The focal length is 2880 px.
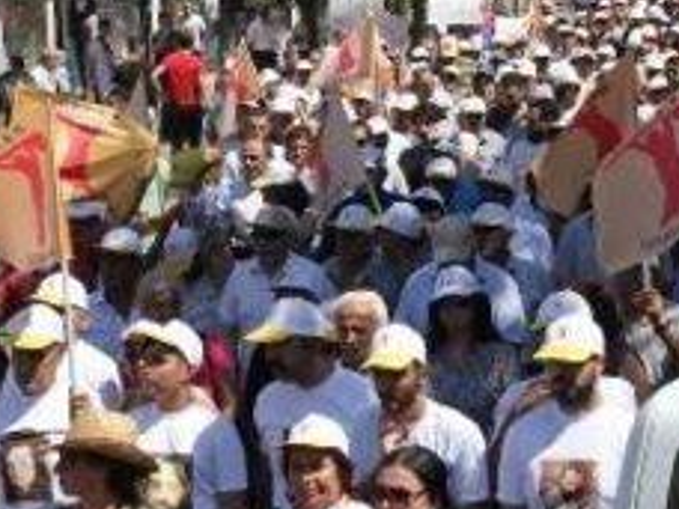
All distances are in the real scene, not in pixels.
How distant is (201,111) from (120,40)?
36.8ft

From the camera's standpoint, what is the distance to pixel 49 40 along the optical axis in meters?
39.9

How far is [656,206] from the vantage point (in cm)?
1075

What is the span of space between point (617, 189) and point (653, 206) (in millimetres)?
192

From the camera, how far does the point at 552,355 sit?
8.20 meters

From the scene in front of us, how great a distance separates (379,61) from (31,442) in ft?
46.2

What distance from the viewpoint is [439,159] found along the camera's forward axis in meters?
15.8

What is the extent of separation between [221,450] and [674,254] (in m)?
5.36

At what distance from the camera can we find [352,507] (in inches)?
294

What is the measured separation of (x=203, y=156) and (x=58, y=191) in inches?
269

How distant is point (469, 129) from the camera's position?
19.4m

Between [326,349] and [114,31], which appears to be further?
[114,31]

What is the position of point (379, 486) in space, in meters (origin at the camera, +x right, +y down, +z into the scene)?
(0.10, 0.59, 7.28)

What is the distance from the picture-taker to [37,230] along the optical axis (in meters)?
11.4

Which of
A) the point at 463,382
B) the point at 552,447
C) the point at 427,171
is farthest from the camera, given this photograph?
the point at 427,171

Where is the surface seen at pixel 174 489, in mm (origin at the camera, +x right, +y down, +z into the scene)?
(-494, 704, 8618)

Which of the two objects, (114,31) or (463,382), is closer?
(463,382)

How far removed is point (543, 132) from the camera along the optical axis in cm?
1729

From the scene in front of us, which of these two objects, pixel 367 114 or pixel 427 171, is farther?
pixel 367 114

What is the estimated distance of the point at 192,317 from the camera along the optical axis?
478 inches

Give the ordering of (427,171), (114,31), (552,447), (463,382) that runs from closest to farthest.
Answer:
(552,447) → (463,382) → (427,171) → (114,31)

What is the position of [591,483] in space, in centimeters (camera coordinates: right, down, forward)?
(72, 65, 821)

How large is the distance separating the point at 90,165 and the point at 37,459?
13.6 feet
